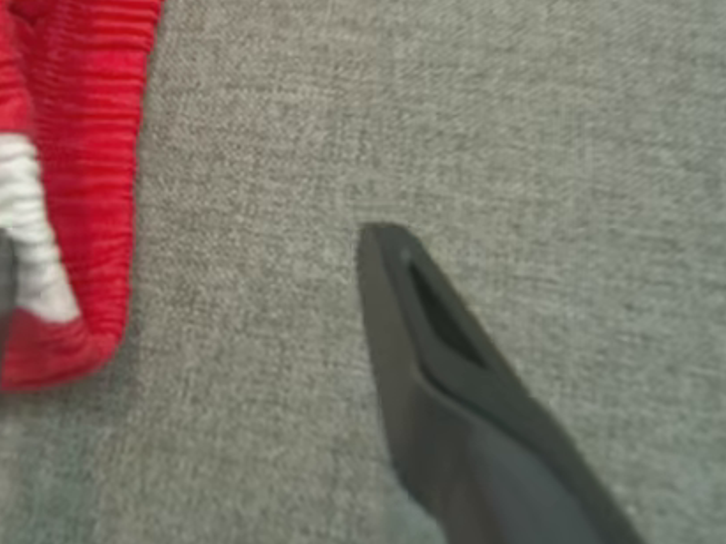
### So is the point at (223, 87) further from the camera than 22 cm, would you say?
No.

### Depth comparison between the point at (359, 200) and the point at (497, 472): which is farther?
point at (359, 200)

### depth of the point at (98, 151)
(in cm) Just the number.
11.8

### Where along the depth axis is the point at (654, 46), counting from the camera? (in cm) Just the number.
13.3

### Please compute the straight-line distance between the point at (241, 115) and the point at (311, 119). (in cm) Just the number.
1.0

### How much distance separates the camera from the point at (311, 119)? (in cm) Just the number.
12.5

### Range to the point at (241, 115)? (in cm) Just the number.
12.5

